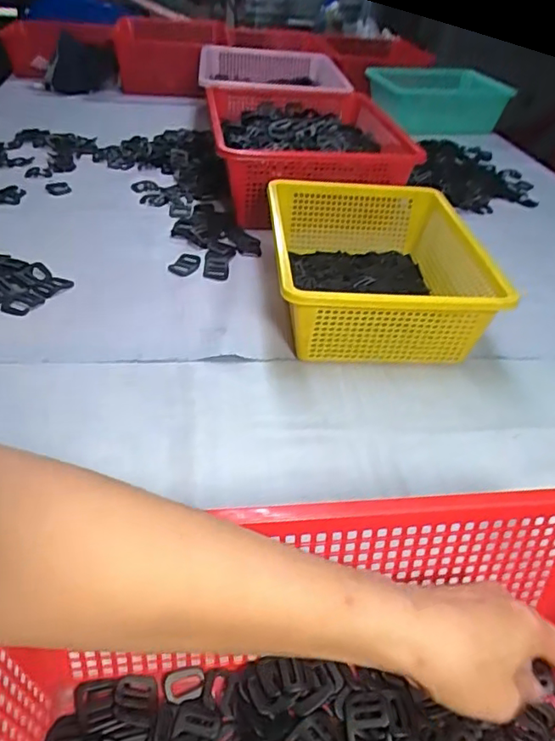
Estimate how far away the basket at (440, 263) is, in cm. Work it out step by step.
Edge pixels: (280, 293), (519, 295)
True size ≈ 29.5 cm
Apparent size = √((519 - 280)² + (295 - 293)²) = 239 px
Focal length ≈ 570 px
Distance from the camera = focal length · true size / apparent size = 570 · 29.5 / 239 = 70.4 cm
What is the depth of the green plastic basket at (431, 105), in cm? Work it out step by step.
Edge pixels: (370, 93), (516, 94)
True size ≈ 35.1 cm
Apparent size = √((516 - 370)² + (94 - 93)²) = 146 px
Distance from the camera = focal length · true size / apparent size = 570 · 35.1 / 146 = 137.0 cm
